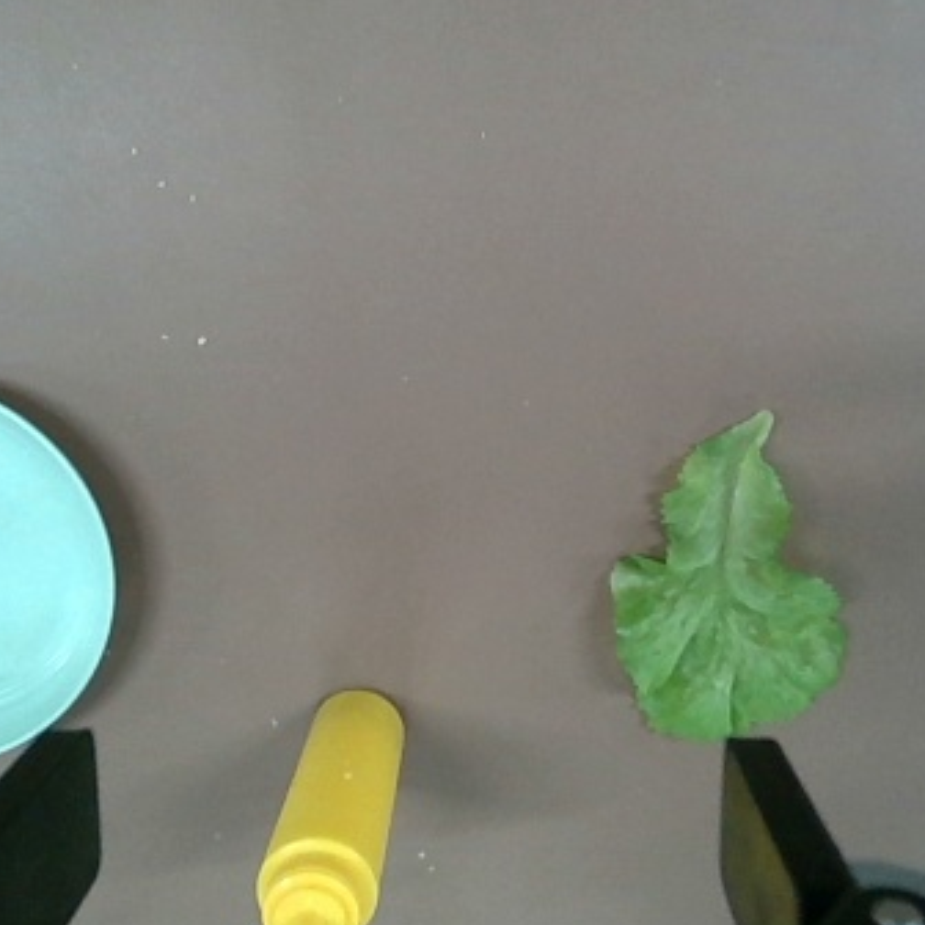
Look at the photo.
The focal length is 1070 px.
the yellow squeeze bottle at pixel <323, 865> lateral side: left
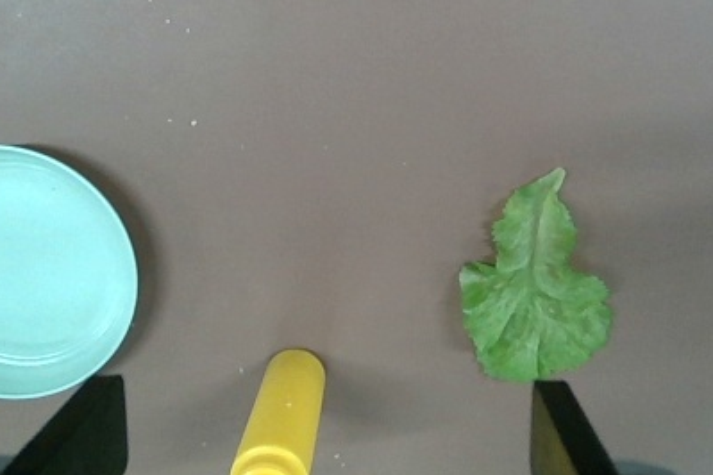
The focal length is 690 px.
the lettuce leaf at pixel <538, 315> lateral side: right
